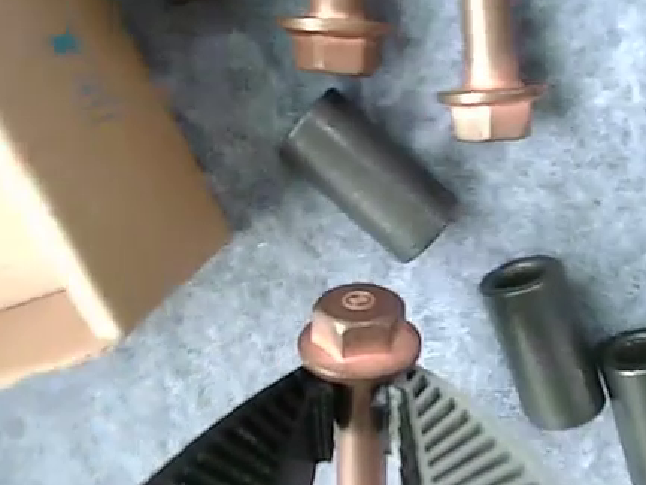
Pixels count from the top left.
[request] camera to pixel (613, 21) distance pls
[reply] Approximately 12.3 cm.
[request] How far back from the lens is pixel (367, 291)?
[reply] Approximately 12.3 cm.
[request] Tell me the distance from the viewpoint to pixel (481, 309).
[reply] Approximately 15.0 cm.
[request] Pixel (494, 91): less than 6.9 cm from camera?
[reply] No.
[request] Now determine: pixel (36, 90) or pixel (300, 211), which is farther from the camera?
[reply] Pixel (300, 211).
